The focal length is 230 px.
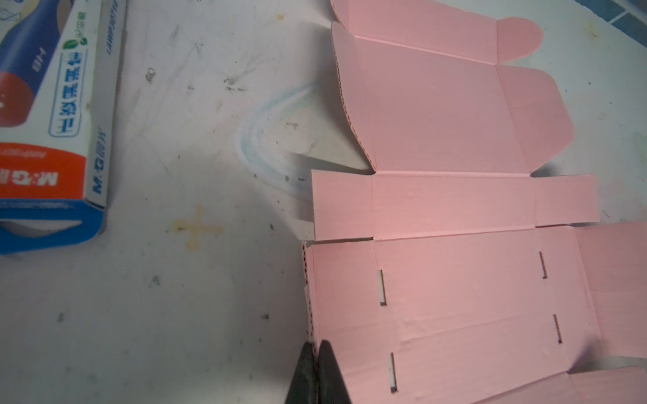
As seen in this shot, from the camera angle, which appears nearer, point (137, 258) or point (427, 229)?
point (137, 258)

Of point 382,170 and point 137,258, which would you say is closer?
point 137,258

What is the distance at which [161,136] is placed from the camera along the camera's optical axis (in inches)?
4.86

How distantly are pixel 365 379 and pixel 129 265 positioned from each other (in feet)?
0.440

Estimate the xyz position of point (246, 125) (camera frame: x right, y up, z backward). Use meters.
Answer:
(-0.041, 0.054, -0.137)

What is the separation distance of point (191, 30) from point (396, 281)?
0.626 feet

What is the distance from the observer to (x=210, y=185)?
0.126 m

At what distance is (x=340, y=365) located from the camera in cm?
12.3

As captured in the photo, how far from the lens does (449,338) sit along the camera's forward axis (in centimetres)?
14.3

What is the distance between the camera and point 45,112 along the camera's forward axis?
0.099 meters

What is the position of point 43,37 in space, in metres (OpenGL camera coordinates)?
(-0.122, 0.079, -0.103)

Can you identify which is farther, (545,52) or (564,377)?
(545,52)

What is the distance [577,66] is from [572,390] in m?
0.298

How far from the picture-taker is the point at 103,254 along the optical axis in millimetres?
108

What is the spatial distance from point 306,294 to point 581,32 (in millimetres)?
411

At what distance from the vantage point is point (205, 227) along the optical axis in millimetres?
121

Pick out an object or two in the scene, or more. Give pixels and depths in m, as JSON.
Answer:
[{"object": "pencil carton", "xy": [52, 122], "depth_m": 0.099}]

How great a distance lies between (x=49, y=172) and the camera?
0.310 ft
